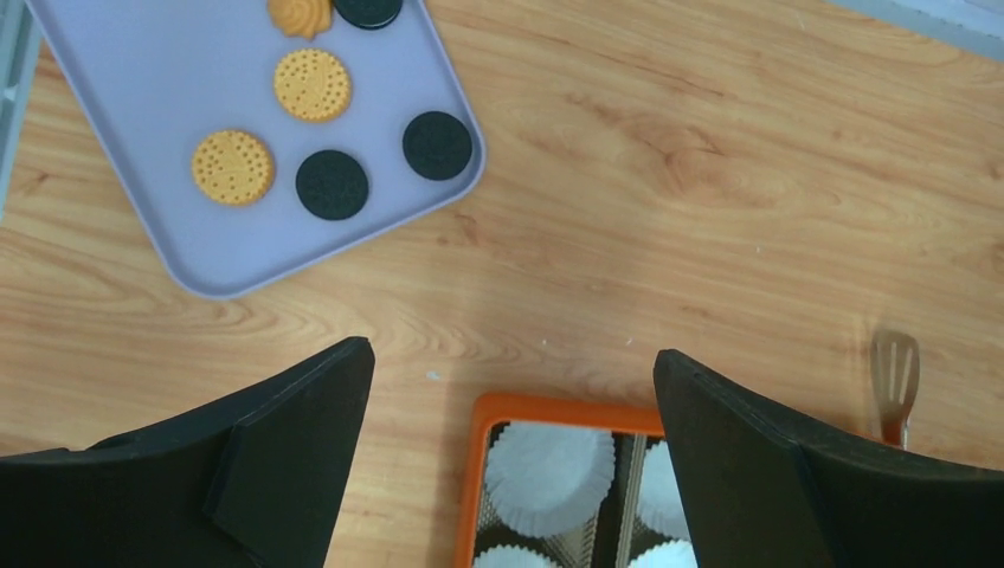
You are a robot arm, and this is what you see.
- the dark cookie near 333,184 est. width: 46 millimeters.
- the golden cookie near 311,83 est. width: 48 millimeters.
- point-to-point distance the dark cookie near 333,184–the golden cookie near 311,83: 66 millimeters.
